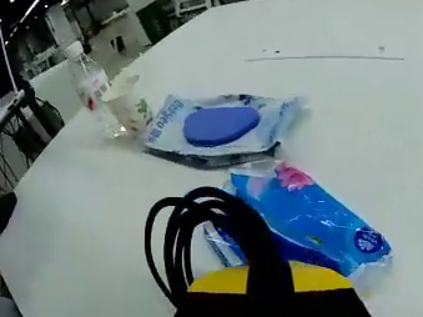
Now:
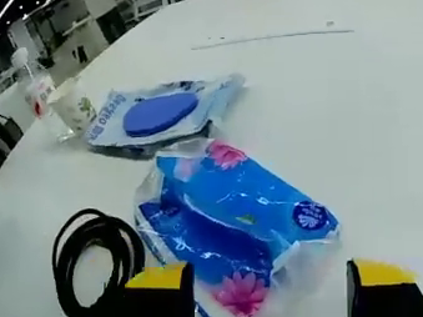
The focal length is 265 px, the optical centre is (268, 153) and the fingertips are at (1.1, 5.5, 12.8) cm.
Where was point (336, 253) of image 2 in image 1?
[388, 274]
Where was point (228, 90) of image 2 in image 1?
[291, 111]
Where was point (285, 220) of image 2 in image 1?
[347, 242]
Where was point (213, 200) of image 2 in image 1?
[284, 219]
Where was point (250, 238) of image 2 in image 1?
[320, 257]
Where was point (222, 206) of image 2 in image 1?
[293, 226]
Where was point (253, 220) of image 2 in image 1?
[320, 240]
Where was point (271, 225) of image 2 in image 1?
[338, 246]
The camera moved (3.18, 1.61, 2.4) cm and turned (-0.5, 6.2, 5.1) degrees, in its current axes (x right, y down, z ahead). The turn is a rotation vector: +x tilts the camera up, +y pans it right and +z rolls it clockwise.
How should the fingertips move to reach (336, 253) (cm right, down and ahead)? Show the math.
Same point in image 1: (388, 274)
Lens distortion: too large to triangulate
Depth by eye ~ 15.2 cm
Right of the camera ~ 4.2 cm
Down from the camera ~ 6.2 cm
Offset = (right, down, depth) - fingertips = (4.2, 6.2, 15.2) - (1.1, 5.5, 12.8) = (3.1, 0.7, 2.4) cm
Would the fingertips close on that exact spot? no
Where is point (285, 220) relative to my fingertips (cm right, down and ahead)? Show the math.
Same point in image 1: (347, 242)
Lens distortion: too large to triangulate
Depth by eye ~ 15.7 cm
Right of the camera = (x - centre x) * depth / focal length = (285 - 268) * 15.7 / 265 = 1.0 cm
Down from the camera = (y - centre y) * depth / focal length = (220 - 153) * 15.7 / 265 = 4.0 cm
Offset = (right, down, depth) - fingertips = (1.0, 4.0, 15.7) - (1.1, 5.5, 12.8) = (-0.1, -1.5, 2.9) cm
Would the fingertips close on that exact spot? no
